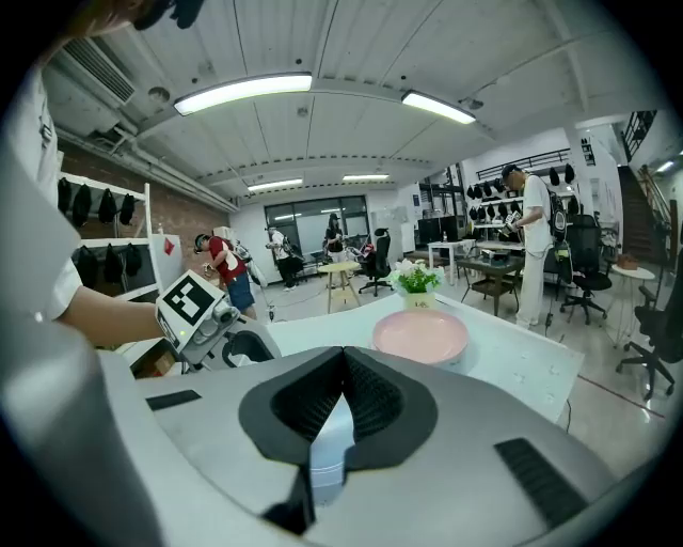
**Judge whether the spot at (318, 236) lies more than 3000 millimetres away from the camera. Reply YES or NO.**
YES

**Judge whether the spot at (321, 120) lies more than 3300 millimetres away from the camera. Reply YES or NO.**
NO

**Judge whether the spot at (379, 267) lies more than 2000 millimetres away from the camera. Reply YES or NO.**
YES

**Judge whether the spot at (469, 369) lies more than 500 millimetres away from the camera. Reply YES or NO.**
NO

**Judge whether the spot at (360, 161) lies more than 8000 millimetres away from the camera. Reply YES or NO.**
NO

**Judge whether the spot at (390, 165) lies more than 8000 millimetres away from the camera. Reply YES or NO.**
NO

